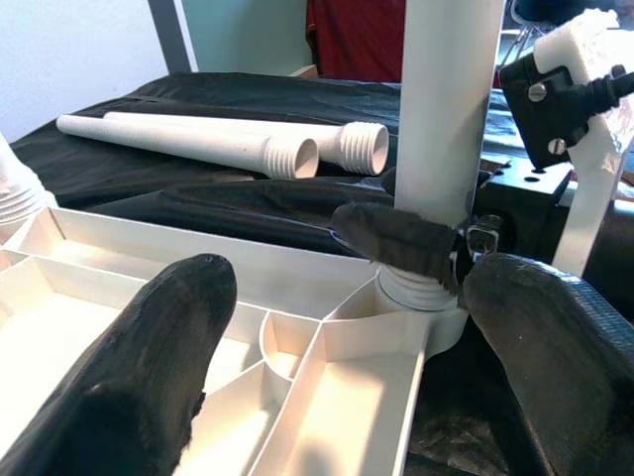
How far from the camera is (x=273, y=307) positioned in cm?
25.6

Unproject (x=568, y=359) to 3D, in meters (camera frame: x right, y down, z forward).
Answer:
(0.040, 0.020, 0.065)

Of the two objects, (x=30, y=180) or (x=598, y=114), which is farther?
(x=30, y=180)

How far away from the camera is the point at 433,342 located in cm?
20.9

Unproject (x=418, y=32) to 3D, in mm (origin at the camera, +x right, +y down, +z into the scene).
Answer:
(35, -76, 146)

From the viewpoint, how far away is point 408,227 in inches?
6.49

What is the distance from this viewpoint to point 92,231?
0.31 m

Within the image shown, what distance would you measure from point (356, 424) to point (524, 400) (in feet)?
0.40

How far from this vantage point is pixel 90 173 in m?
0.43

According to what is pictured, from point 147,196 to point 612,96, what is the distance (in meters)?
0.34

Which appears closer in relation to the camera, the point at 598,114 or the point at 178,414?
the point at 178,414

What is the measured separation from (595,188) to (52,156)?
0.56 m

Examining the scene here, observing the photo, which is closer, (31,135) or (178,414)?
(178,414)

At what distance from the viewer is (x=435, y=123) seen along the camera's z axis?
0.16m

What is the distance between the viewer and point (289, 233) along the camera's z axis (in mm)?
309

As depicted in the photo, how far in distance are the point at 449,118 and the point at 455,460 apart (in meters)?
0.15

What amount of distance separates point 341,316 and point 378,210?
6.8cm

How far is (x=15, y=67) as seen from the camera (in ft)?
2.12

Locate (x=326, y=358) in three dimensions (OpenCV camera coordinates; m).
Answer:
(0.002, 0.063, 0.210)

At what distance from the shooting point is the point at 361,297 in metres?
0.22

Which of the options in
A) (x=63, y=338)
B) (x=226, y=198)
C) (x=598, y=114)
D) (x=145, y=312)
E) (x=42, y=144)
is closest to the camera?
(x=145, y=312)

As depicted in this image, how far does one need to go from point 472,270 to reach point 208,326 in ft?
0.21

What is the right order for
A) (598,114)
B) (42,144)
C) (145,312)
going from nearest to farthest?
(145,312)
(598,114)
(42,144)
